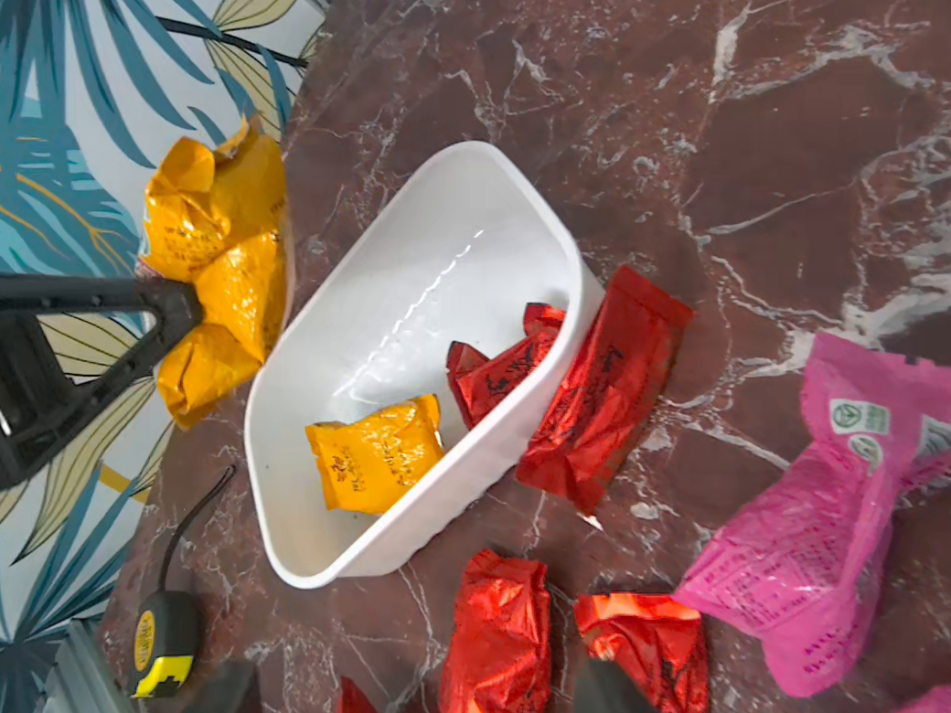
> Coming at the red packet at 619,372 from the side nearest the gripper: is that from the right or left in the image?
1. left
2. right
1. left
> If the arm must grab whichever item is horizontally nearer the left edge of the image, which does it take, the yellow packet at 375,455 or the red packet at 619,372?
1. the red packet
2. the yellow packet
2. the yellow packet
